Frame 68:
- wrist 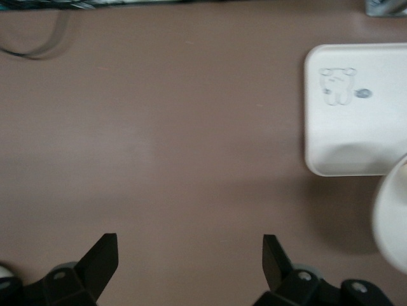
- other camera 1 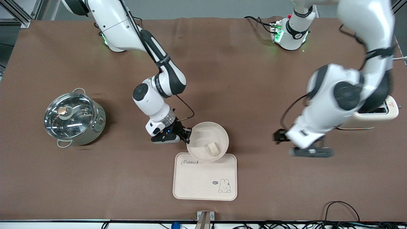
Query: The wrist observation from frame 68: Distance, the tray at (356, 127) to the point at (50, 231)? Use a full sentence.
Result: From the tray at (356, 127) to the point at (50, 231) it is 56.4 centimeters.
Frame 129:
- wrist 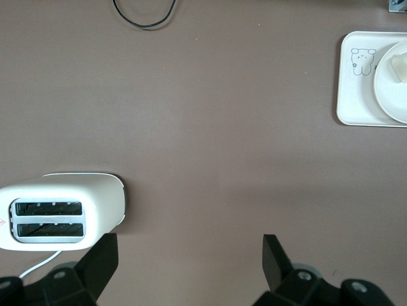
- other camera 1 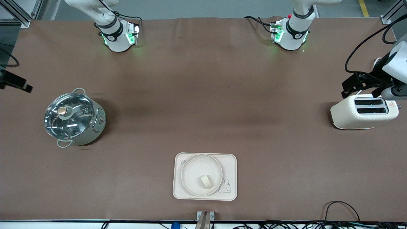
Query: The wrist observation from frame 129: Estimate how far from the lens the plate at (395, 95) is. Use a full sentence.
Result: In camera coordinates, the plate at (395, 95) has a depth of 59.6 centimeters.
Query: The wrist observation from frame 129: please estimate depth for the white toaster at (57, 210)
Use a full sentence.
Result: The camera is separated from the white toaster at (57, 210) by 50.0 centimeters.
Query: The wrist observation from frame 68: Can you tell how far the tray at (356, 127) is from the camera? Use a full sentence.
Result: The camera's distance to the tray at (356, 127) comes out to 42.2 centimeters.
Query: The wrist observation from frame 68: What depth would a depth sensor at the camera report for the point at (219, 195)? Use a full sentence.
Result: Seen from the camera, the point at (219, 195) lies at a depth of 43.1 centimeters.
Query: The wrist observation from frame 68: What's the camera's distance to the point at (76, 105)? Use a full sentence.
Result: The range from the camera to the point at (76, 105) is 42.3 centimeters.
